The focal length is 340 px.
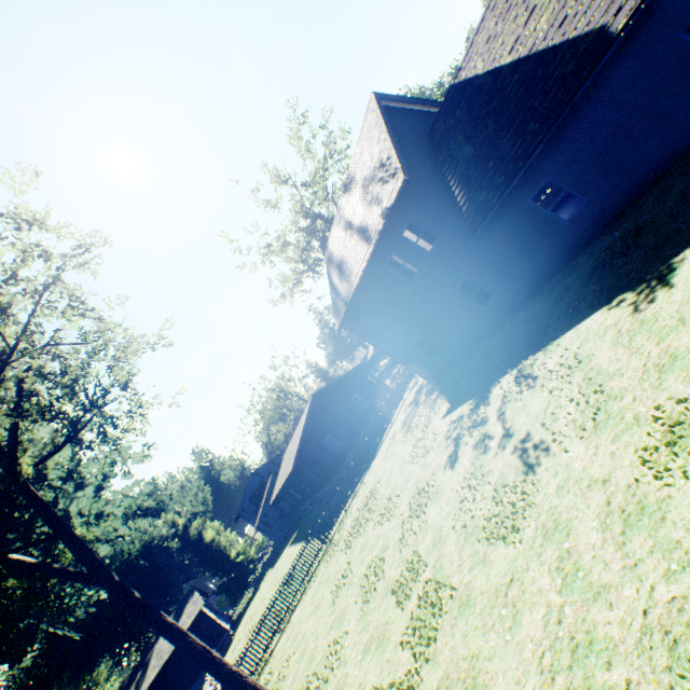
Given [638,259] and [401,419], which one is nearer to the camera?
[638,259]

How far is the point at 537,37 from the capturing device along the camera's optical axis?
1093cm

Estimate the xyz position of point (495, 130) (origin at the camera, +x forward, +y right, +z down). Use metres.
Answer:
(12.68, 5.53, -7.87)

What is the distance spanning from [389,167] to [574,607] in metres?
15.4

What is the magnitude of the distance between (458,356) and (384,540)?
10409 mm

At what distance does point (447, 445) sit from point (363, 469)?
1327cm

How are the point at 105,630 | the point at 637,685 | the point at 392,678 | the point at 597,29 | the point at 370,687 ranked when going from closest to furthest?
the point at 637,685 → the point at 392,678 → the point at 370,687 → the point at 597,29 → the point at 105,630

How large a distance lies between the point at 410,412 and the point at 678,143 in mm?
17198

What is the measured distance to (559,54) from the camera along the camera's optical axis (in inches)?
401

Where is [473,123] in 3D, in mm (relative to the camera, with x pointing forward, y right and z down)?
(13852, 5173, -8895)

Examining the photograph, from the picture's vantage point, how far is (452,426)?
13.5 metres

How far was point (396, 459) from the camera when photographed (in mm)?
18375

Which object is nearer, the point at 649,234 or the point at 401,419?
the point at 649,234

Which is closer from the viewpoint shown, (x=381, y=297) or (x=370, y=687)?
(x=370, y=687)

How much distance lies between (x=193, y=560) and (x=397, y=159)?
6263cm

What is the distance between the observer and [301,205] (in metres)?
32.1

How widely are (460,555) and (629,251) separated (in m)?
8.79

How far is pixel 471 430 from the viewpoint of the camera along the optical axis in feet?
37.6

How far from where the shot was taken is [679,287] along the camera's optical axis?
21.4 ft

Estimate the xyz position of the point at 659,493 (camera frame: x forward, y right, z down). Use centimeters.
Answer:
(451, 411, 194)

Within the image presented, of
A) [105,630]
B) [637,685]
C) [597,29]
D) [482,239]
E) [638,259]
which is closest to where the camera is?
[637,685]

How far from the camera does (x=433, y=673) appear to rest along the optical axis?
626 centimetres

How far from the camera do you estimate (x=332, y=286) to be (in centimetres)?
2389
